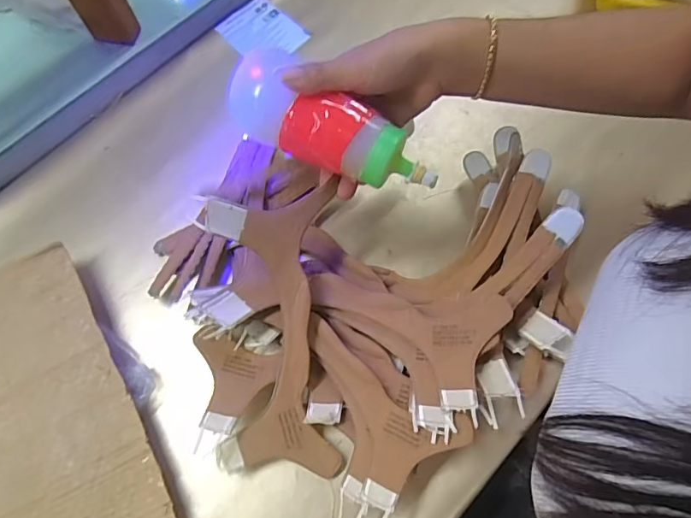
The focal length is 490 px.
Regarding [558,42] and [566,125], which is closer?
[558,42]

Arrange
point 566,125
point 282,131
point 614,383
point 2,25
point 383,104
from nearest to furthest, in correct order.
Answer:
point 614,383 → point 282,131 → point 383,104 → point 566,125 → point 2,25

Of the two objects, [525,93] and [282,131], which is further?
[525,93]

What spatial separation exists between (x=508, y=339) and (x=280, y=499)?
0.758 feet

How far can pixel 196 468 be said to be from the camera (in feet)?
1.300

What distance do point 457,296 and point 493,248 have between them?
5.4 cm

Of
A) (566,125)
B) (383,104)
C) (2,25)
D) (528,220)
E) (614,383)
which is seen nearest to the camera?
(614,383)

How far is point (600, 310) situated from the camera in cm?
28.4

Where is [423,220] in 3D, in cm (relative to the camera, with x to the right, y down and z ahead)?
(7.6, -3.6, 47.8)

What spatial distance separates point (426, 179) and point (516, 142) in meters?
0.137

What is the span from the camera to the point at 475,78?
37.7cm

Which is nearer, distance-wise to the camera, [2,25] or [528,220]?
[528,220]

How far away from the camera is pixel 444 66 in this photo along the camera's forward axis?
0.362m

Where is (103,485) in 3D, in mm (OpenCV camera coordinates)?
(-191, 180, 375)

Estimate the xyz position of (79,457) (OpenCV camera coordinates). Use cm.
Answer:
(-21.3, 16.0, 38.3)

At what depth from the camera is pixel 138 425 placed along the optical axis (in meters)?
0.388

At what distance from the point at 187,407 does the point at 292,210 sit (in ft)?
0.644

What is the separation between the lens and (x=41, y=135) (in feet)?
1.661

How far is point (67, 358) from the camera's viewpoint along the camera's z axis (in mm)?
406

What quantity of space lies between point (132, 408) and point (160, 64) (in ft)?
1.198

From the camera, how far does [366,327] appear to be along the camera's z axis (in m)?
0.404

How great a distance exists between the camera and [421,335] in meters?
0.390

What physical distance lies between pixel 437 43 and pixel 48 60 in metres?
0.431
